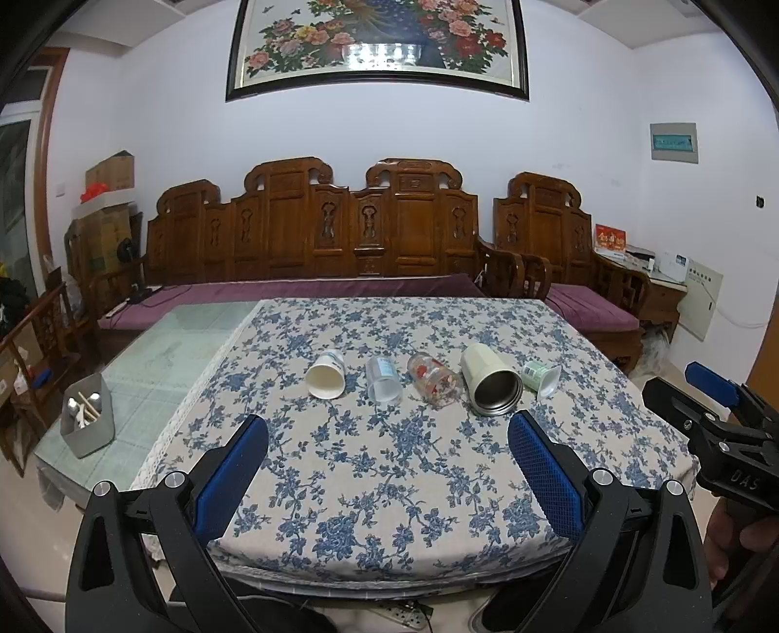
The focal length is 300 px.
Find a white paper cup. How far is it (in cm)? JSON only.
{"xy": [326, 375], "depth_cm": 50.2}
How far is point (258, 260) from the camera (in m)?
1.530
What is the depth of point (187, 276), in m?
1.527
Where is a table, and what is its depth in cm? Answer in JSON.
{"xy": [341, 487], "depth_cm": 35.0}
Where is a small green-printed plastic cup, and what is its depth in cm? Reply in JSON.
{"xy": [541, 378], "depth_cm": 48.9}
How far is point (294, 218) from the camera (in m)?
1.487
